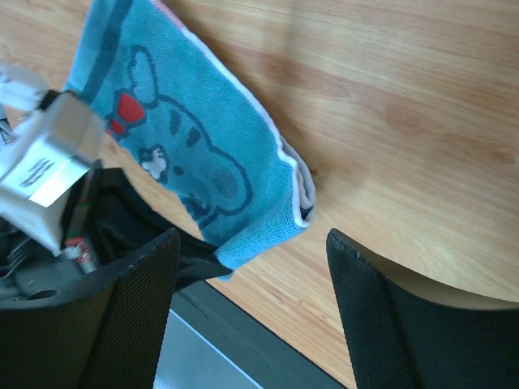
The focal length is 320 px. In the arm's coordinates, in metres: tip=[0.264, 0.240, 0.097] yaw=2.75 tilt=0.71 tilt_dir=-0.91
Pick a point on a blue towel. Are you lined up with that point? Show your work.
Blue towel: at (172, 104)
Spot straight below the gripper: (330, 172)
Error right in the image ≈ -0.140 m
Error up in the image ≈ 0.024 m
Image right, in the arm's axes = (cos(yaw), sin(yaw)) = (cos(2.75), sin(2.75)) = (-0.924, 0.382)
Image up, in the arm's axes = (-sin(yaw), cos(yaw)) = (-0.382, -0.924)
Move = error right * image right + error up * image up = -0.140 * (-0.924, 0.382) + 0.024 * (-0.382, -0.924) = (0.120, -0.076) m
New position = tip + move = (0.264, 0.240) + (0.120, -0.076) = (0.384, 0.164) m
Length of the move = sqrt(0.120^2 + (-0.076)^2) = 0.142 m
Lined up (within 0.02 m)? 0.142 >= 0.02, so no
